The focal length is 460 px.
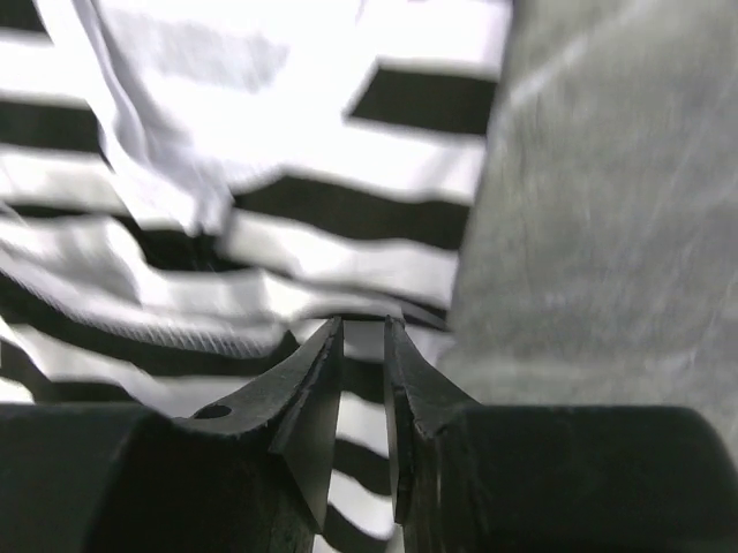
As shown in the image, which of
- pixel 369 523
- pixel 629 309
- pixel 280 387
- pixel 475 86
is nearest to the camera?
pixel 280 387

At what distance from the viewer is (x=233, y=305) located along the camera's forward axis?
151 mm

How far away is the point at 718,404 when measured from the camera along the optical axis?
162 mm

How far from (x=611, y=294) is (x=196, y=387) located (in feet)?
0.49

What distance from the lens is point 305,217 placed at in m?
0.16

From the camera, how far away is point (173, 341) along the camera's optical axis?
0.15 metres

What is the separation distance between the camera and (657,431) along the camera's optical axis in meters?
0.03

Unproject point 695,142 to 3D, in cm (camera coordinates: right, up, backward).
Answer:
(9.9, 4.1, -13.9)

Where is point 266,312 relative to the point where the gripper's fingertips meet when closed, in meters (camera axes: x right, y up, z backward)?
(-0.034, 0.005, -0.009)

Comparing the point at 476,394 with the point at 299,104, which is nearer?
the point at 299,104

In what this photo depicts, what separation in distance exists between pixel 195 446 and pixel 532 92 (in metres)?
0.14

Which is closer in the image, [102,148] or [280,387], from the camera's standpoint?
[280,387]

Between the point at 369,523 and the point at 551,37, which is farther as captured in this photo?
the point at 369,523

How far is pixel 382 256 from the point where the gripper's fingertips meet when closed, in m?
0.03

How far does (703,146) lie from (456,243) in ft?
0.27

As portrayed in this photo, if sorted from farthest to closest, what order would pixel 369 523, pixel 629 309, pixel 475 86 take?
pixel 369 523, pixel 629 309, pixel 475 86

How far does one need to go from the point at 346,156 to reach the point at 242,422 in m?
0.10

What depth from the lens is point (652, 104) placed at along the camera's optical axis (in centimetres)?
13.8

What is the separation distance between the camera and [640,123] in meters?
0.14

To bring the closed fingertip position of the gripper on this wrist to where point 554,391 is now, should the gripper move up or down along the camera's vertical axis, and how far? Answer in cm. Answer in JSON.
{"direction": "down", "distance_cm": 2.6}

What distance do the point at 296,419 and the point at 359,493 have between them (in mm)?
113

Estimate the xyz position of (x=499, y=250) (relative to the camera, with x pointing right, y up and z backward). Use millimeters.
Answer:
(42, 8, -158)

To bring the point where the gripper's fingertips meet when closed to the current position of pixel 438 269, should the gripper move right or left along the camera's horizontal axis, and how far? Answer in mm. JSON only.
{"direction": "right", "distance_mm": 27}

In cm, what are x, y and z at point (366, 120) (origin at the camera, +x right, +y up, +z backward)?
(-0.4, 5.0, -14.8)

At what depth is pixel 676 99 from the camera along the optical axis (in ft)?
0.45

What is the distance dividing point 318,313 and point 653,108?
0.415 feet

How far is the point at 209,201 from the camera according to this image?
0.502ft
